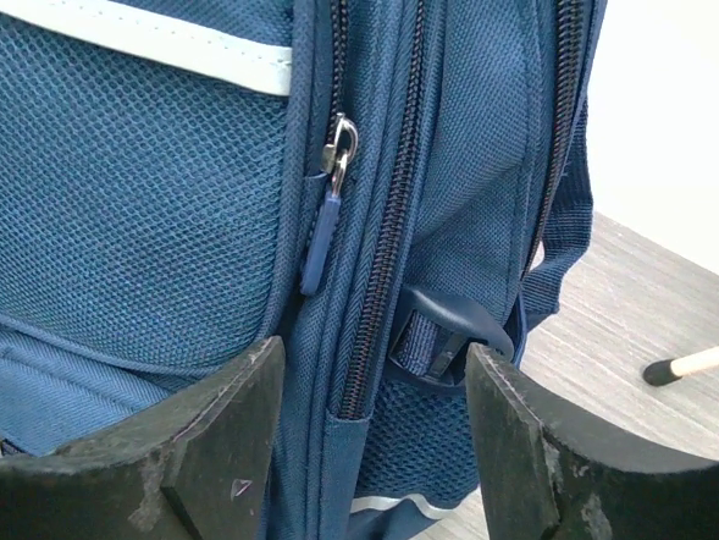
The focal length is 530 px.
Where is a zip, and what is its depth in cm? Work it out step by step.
Location: (394, 214)
Edges: (353, 419), (423, 57)
Span in pixels = √((423 - 353)² + (419 - 57)²) = 369 px
Real span ≈ 9.5 cm
Distance from the camera = focal length × real span / span in pixels = 530 × 9.5 / 369 = 13.6 cm
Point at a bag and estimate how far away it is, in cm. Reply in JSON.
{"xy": [175, 177], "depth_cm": 12.2}
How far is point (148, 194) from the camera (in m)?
0.12
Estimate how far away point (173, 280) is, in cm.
13.3
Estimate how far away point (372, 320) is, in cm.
13.7
